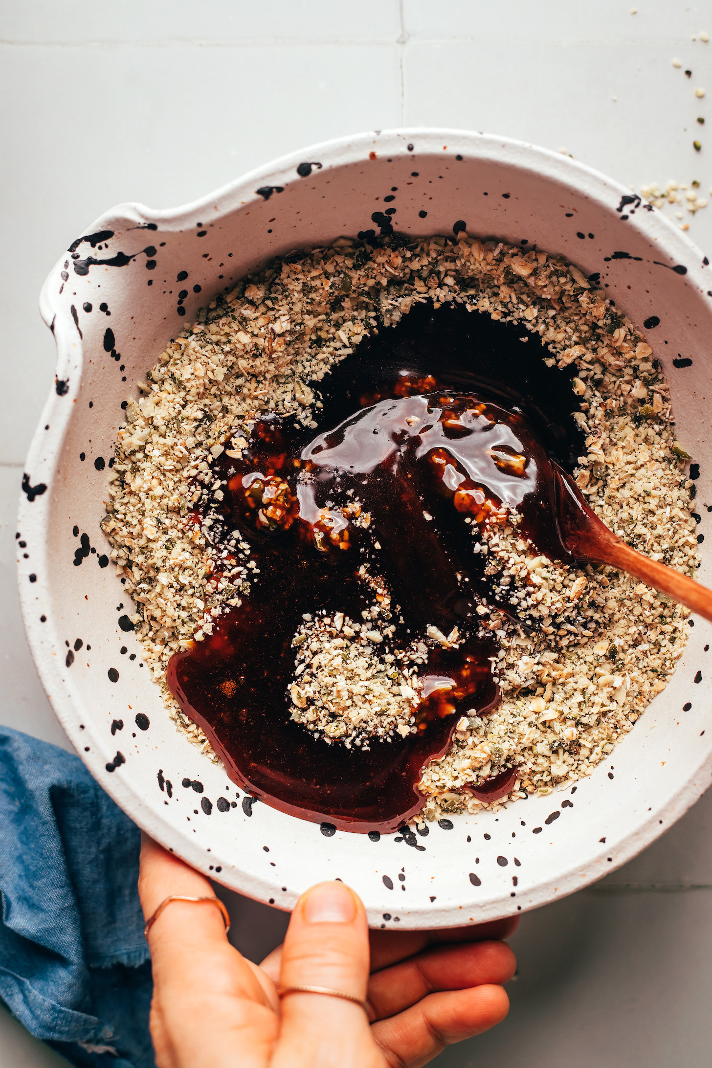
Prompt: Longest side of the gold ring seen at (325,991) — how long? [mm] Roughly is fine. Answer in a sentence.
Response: Judging from the image, the gold ring seen at (325,991) is about 21 mm long.

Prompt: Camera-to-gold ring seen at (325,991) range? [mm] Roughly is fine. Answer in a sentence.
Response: Measured from the camera, the gold ring seen at (325,991) is 173 mm away.

